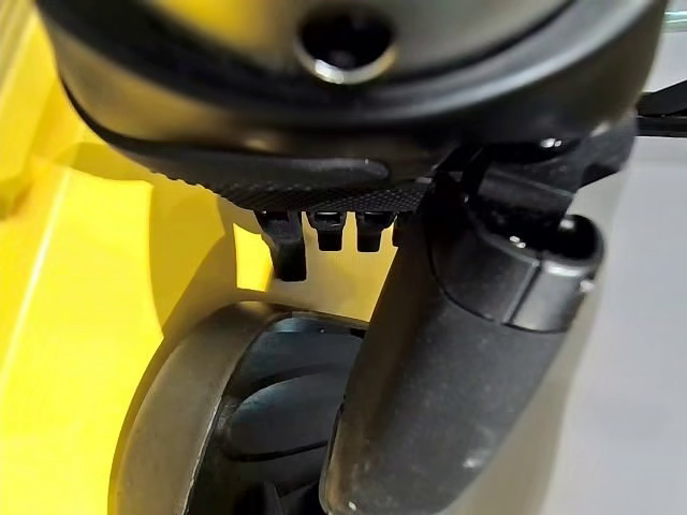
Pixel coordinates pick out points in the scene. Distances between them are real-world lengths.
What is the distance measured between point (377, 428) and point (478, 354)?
1.15 inches

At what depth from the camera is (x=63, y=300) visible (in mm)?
99

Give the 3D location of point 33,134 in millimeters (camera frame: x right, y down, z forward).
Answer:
(-85, -35, 83)

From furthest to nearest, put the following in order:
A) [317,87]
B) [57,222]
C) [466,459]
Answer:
[57,222]
[466,459]
[317,87]

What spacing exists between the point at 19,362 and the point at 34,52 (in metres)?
0.084

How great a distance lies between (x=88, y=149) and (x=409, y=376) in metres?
0.112

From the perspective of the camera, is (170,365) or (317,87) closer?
(317,87)

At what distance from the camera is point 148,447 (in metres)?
0.118

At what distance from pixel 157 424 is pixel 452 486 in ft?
0.351

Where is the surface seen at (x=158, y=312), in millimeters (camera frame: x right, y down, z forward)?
(-76, 16, 123)

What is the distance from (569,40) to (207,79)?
0.046m

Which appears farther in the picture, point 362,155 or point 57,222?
point 57,222

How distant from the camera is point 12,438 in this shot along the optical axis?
0.095 meters

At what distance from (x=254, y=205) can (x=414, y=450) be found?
6.6cm

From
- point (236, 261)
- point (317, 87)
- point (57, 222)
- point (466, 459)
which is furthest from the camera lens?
point (236, 261)

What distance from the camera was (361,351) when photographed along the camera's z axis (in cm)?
7.4

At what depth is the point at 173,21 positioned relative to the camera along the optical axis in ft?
0.133

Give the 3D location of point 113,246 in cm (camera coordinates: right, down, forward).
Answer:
(-8.1, -0.8, 10.7)

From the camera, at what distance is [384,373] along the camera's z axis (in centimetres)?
6.6

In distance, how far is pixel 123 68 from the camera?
43 mm

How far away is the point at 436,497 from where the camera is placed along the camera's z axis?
0.071 metres

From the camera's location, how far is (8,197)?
81 mm

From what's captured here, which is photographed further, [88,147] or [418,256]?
[88,147]
